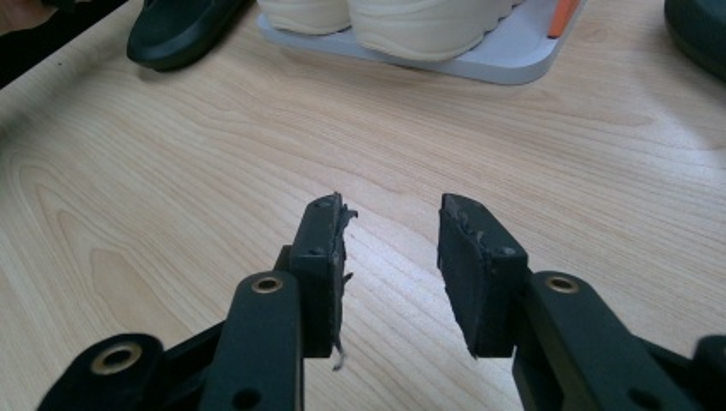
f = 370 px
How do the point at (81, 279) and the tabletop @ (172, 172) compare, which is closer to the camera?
point at (81, 279)

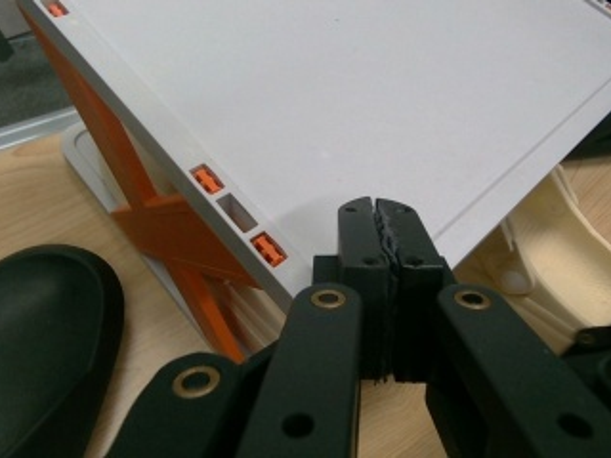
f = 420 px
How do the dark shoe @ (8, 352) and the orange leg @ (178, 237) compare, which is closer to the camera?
orange leg

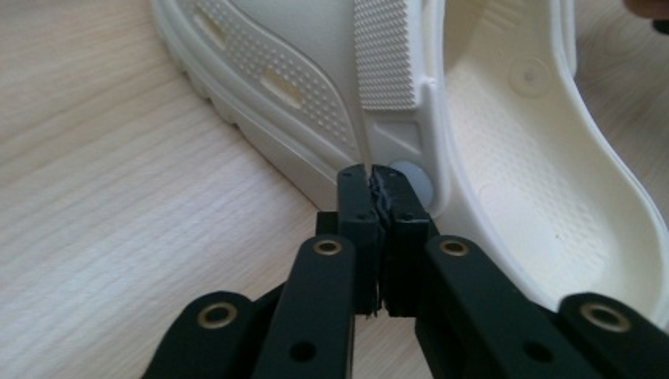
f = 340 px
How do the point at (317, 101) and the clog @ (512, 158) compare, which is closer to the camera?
point at (317, 101)

